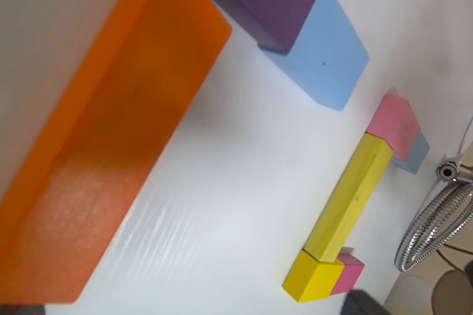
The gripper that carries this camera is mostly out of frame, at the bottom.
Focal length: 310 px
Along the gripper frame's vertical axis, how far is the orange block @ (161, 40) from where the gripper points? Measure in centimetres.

7.2 cm up

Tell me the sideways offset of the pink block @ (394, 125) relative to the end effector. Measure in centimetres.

13.6 cm to the right

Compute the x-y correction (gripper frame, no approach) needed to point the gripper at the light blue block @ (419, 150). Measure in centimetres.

19.3 cm to the right; 4.4 cm down

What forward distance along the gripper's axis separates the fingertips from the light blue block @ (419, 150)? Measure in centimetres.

16.5 cm

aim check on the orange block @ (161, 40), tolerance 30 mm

no

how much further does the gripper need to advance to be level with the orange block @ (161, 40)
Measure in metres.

0.018 m

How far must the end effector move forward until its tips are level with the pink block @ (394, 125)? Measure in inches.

4.9 in

